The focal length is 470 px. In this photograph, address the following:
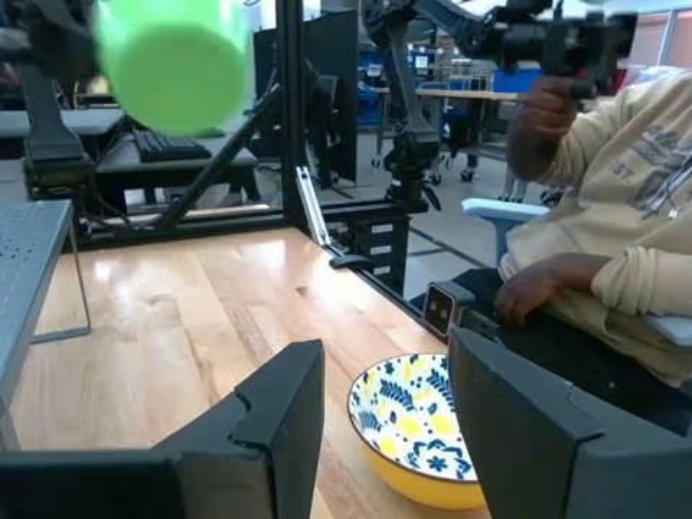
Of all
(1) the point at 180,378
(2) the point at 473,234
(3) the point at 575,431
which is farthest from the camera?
(2) the point at 473,234

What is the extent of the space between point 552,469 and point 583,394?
0.047ft

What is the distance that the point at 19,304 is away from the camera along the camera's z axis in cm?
23.2

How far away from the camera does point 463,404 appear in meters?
0.097

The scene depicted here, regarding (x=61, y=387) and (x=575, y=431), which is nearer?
(x=575, y=431)

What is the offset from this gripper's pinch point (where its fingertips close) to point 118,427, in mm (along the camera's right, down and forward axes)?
(-177, 104, 230)

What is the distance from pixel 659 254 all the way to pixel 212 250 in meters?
0.581

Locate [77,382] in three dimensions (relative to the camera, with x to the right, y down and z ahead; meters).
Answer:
(-0.229, 0.105, 0.389)

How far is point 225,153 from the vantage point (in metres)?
0.751

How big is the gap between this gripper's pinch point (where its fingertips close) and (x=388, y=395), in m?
0.233

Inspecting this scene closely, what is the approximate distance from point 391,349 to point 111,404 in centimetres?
24.9

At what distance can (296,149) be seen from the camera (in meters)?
0.788

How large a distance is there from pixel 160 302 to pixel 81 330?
0.091 meters

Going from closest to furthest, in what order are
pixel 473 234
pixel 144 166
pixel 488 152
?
pixel 144 166 < pixel 473 234 < pixel 488 152

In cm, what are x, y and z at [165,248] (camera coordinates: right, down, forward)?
(-27.6, -1.6, 70.6)

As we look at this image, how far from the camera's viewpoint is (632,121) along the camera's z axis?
0.650 meters

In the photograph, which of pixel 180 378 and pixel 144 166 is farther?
pixel 144 166

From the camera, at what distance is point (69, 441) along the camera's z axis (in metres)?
0.324

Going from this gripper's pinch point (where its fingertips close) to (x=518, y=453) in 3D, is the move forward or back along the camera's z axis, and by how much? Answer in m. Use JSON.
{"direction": "back", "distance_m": 0.037}

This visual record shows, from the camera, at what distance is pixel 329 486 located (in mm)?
295

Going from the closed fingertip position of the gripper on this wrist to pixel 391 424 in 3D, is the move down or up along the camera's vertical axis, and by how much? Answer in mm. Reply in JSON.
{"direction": "down", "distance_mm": 97}

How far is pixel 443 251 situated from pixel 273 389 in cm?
247.6

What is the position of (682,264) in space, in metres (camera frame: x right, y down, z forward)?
(0.361, 0.005, 0.502)

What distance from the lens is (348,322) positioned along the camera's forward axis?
504mm

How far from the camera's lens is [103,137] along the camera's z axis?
3.315 feet

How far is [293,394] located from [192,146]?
120.6 centimetres

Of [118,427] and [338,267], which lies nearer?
[118,427]
